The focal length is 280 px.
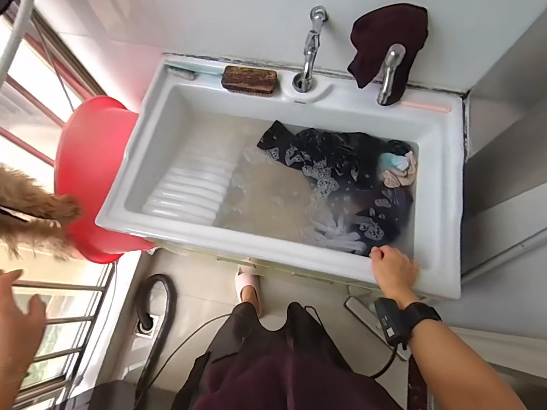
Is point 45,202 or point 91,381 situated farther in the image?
point 91,381

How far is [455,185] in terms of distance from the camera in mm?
626

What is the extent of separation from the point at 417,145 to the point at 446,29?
29.2 centimetres

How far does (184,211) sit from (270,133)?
13.04 inches

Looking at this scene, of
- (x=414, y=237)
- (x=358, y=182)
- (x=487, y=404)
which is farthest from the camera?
(x=358, y=182)

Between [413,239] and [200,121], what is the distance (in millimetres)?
686

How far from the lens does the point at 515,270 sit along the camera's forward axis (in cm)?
71.3

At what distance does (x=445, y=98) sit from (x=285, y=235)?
55.4 centimetres

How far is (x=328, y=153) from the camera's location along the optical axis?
77.4 cm

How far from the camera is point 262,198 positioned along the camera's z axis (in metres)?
0.748

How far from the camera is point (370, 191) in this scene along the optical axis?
2.419 ft

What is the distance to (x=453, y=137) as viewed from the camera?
676 mm

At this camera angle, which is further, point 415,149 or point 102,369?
point 102,369

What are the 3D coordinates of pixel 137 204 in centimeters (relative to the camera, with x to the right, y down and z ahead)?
(-34.4, 0.0, 69.4)

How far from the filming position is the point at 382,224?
699 millimetres

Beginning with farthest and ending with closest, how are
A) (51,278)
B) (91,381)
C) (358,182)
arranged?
1. (51,278)
2. (91,381)
3. (358,182)

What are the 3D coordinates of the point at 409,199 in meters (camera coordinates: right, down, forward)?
(0.360, -0.013, 0.727)

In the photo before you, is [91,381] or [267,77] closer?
[267,77]

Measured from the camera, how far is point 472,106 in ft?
2.208

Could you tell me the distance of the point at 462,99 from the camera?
70.9 cm

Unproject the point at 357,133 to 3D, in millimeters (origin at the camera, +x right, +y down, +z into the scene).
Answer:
(243, -206, 794)

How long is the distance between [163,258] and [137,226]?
84.4cm

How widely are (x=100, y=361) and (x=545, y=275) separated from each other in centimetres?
156.2
